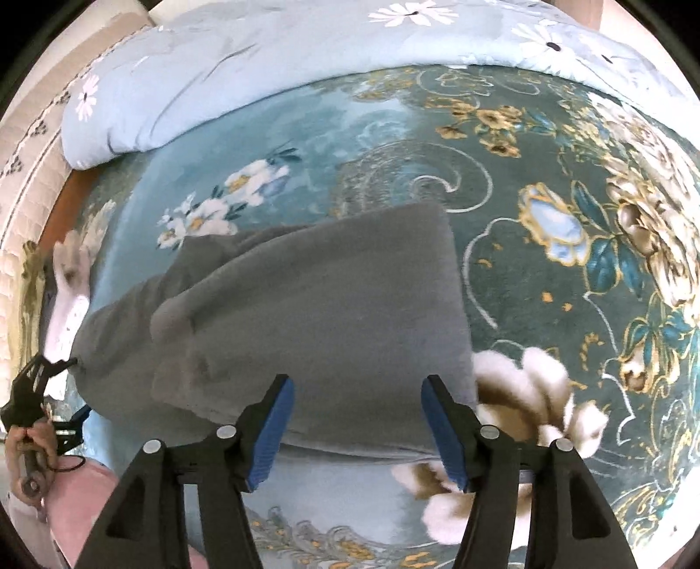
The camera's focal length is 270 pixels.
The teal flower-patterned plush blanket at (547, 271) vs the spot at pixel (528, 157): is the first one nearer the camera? Yes
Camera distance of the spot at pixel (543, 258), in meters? Roughly 0.172 m
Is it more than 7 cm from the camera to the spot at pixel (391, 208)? Yes
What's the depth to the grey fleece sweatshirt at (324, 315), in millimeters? Roughly 169 mm
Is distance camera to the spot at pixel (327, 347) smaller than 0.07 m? No
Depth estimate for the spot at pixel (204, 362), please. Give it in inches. Roughly 7.1 in
